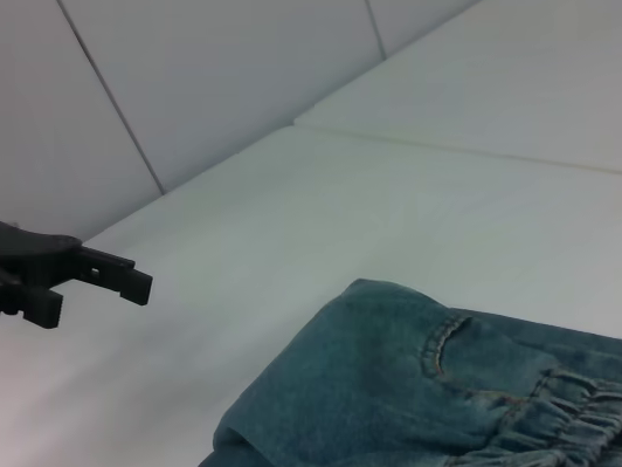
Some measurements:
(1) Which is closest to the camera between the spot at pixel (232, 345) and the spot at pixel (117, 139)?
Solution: The nearer one is the spot at pixel (232, 345).
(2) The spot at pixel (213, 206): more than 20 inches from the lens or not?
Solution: Yes.
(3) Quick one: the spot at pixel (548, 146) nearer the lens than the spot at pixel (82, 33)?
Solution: Yes.
